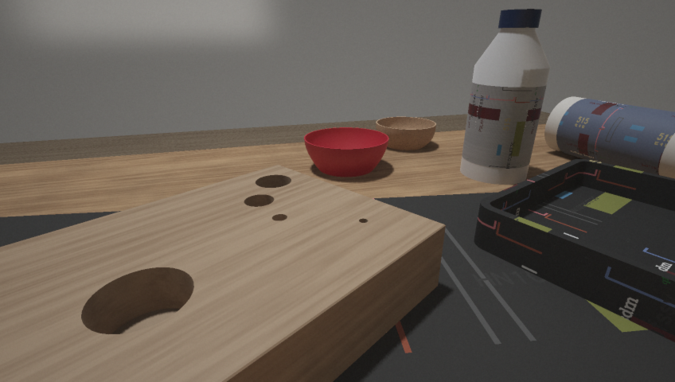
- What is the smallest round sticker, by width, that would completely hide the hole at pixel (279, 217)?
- 8 millimetres.
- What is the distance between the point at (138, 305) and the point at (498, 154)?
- 283 millimetres.
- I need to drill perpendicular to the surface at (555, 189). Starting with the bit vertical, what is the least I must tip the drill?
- 90 deg.
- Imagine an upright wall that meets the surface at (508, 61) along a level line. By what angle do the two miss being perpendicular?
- 59 deg.
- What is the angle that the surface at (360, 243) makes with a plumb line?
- 90 deg.
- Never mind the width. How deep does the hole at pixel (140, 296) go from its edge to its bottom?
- 20 millimetres.
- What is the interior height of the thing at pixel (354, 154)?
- 26 millimetres.
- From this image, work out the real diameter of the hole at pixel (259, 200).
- 16 millimetres.
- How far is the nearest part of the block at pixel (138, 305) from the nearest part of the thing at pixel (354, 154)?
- 69 millimetres.
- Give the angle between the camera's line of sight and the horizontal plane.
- 23 deg.
